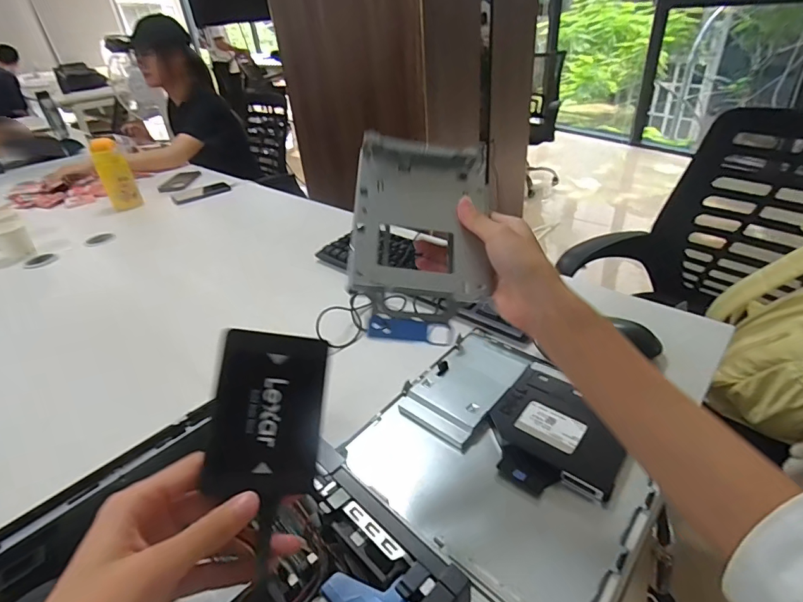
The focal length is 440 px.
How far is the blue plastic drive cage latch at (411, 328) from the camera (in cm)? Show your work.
Edge pixels: (367, 325), (456, 336)
Physical span parallel to the image plane ≈ 8.2 cm
Span in pixels = sqrt((456 - 367)^2 + (336 - 325)^2) = 90 px
Distance from the camera = focal length * physical span / span in pixels = 440 * 8.2 / 90 = 40.1 cm
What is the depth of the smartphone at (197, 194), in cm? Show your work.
Edge pixels: (172, 201), (229, 185)
Physical span parallel to the image plane ≈ 17.4 cm
Span in pixels = sqrt((229 - 172)^2 + (201 - 185)^2) = 59 px
Distance from the camera = focal length * physical span / span in pixels = 440 * 17.4 / 59 = 129.8 cm
